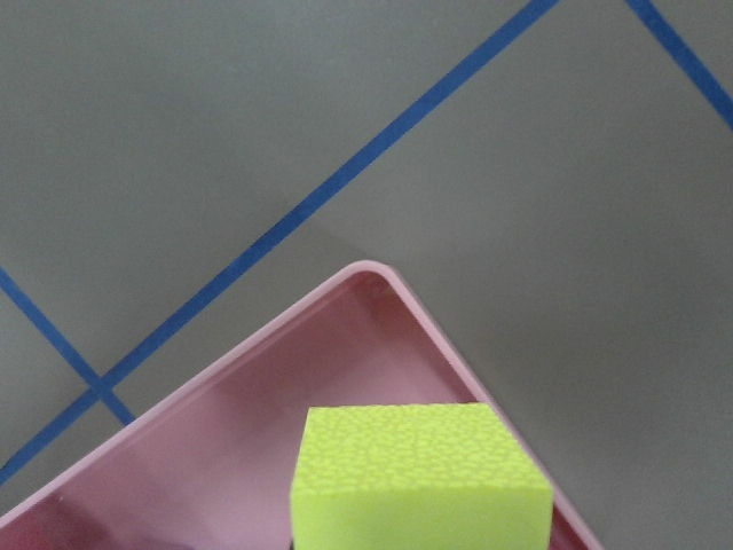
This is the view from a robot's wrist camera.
**Question:** i need the depth for pixel (180, 31)
I need it in metres.
**Answer:** 0.313 m

**Question:** What's the z-distance of pixel (37, 268) from the camera in metres?
**Answer:** 0.342 m

**Question:** What is the distance between the camera and pixel (210, 272) in metres?
**Answer:** 0.329 m

**Question:** What distance separates pixel (180, 31) from pixel (310, 312) in metres?
**Answer:** 0.184 m

**Question:** Quick check: how far is pixel (210, 272) from pixel (197, 499) in metres?
**Answer:** 0.150 m

**Question:** What's the range from the camera to pixel (370, 470) in metres?
**Answer:** 0.126 m

